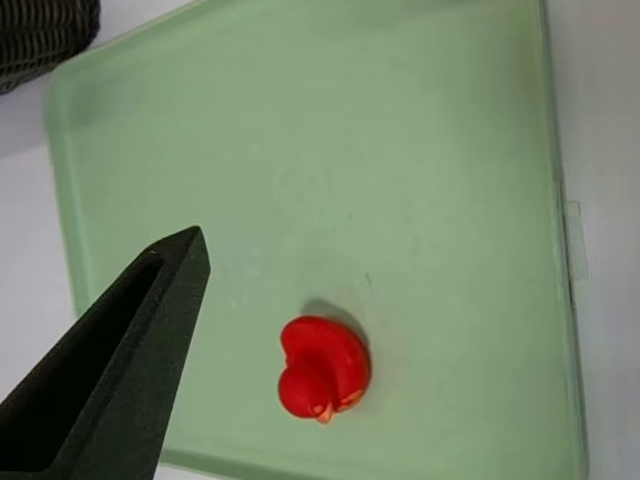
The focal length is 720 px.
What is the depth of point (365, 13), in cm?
32.5
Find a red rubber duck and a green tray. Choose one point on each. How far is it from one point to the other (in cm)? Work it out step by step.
Red rubber duck: pixel (326, 355), depth ≈ 34.1 cm
Green tray: pixel (316, 116), depth ≈ 35.2 cm
Difference across the image ≈ 11.6 cm
Depth difference = 35.2 - 34.1 = 1.1 cm
Total distance = √(difference across the image² + depth difference²) = √(11.6² + 1.1²) = 11.7 cm
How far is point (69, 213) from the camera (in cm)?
50.3
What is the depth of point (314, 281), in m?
0.368
